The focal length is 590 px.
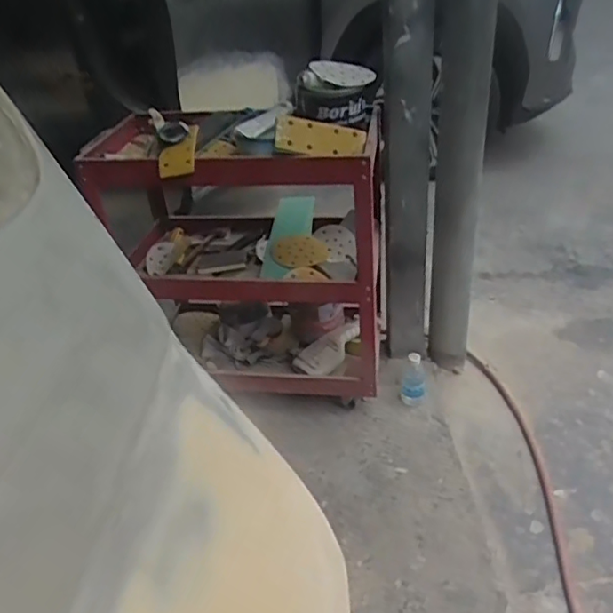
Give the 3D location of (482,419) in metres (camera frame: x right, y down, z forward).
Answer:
(0.490, 0.315, 1.628)

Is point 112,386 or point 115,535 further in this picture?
point 112,386

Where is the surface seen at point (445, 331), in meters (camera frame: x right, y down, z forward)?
(0.428, 0.078, 1.806)

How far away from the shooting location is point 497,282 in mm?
2234

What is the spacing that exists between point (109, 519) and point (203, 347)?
149.6 cm

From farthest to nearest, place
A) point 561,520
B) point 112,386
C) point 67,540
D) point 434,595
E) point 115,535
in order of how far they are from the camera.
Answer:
point 561,520, point 434,595, point 112,386, point 115,535, point 67,540

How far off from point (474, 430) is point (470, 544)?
368 millimetres

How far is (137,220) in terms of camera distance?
2144mm

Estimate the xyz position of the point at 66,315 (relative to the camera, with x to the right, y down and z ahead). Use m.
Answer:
(-0.130, 0.005, 0.316)

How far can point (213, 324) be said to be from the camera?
1830 mm

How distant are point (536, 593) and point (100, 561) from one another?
3.884ft

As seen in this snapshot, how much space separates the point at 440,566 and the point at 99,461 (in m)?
1.131

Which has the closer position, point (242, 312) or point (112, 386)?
point (112, 386)

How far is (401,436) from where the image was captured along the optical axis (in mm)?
1560

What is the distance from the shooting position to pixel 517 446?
5.043 feet

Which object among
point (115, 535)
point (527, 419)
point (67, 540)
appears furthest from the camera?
point (527, 419)

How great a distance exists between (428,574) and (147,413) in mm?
1071

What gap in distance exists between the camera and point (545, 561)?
1272 millimetres

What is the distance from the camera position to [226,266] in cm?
152.9

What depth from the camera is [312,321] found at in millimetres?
1683

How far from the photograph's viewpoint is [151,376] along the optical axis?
381 mm

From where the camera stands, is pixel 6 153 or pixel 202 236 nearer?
pixel 6 153

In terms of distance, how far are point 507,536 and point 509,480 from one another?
160mm
